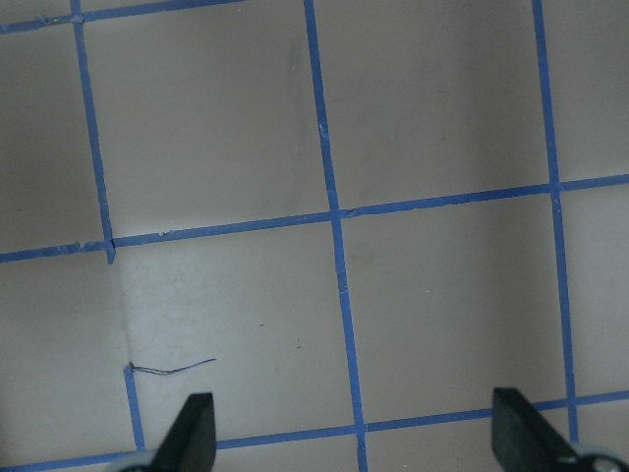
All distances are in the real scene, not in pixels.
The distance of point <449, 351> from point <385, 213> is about 6.6 inches.
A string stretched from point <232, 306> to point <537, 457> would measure 16.3 inches.
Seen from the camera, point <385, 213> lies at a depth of 19.4 inches.
